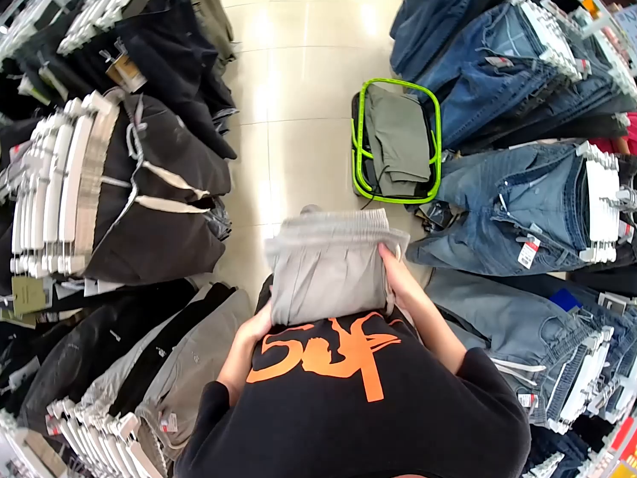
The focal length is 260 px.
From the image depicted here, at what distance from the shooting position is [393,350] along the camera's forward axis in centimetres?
27.8

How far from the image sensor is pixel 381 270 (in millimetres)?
410

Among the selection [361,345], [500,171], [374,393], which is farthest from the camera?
[500,171]

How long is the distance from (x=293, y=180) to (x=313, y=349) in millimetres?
1218

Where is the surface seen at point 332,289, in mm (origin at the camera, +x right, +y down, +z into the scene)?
(22, 77, 395)

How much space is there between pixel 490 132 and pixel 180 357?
131.7 cm

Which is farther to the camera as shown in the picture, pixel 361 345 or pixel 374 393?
pixel 361 345

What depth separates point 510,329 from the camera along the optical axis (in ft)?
2.136

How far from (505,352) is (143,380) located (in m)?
1.035

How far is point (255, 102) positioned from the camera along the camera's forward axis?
1387 millimetres

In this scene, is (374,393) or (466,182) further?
(466,182)

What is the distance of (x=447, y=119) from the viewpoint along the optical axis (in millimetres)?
931

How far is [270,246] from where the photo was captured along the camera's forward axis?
0.355 meters

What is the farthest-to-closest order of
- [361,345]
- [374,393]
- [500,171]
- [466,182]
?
[466,182] → [500,171] → [361,345] → [374,393]

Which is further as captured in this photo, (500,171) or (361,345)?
(500,171)

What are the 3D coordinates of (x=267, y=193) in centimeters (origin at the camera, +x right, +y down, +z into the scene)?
(-27.8, -24.9, 140.4)

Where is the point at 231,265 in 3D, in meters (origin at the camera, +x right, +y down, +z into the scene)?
(-0.477, 0.141, 1.390)

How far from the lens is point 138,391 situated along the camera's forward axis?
393 millimetres

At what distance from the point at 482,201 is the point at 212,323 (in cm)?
100.0

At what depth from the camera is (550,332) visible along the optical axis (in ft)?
1.628

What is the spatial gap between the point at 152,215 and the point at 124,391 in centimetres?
39.1

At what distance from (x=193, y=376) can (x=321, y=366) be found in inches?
17.07

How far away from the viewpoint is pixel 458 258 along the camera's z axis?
2.872ft
